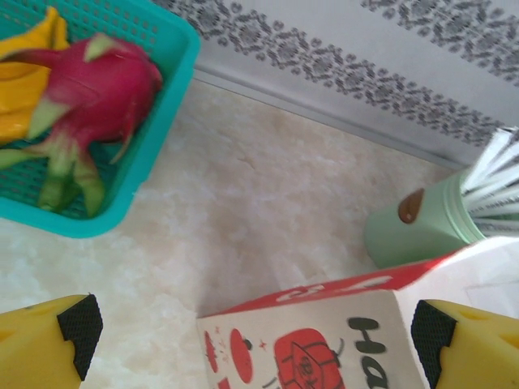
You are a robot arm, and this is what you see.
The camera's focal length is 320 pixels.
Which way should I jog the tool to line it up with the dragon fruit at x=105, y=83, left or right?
left
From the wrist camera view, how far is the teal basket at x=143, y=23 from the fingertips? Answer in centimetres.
36
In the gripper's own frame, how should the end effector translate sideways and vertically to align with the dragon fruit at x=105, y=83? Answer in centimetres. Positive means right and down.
(-14, -4)
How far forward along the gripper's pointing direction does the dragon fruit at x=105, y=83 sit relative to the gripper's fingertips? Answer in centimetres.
24
